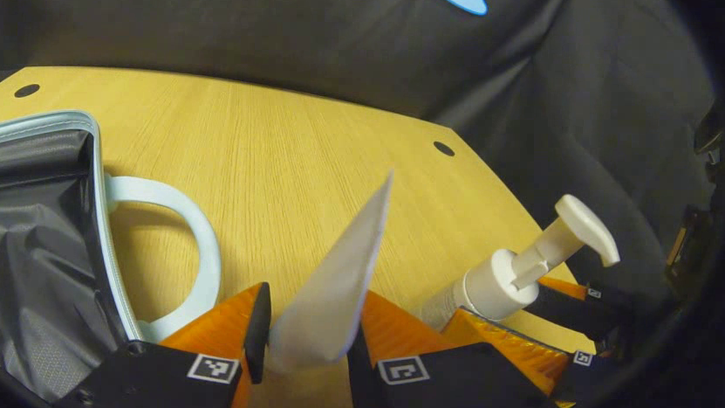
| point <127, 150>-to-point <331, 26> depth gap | 17.5 cm |
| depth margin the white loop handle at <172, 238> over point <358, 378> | 11.1 cm |
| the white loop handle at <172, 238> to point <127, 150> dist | 14.9 cm |
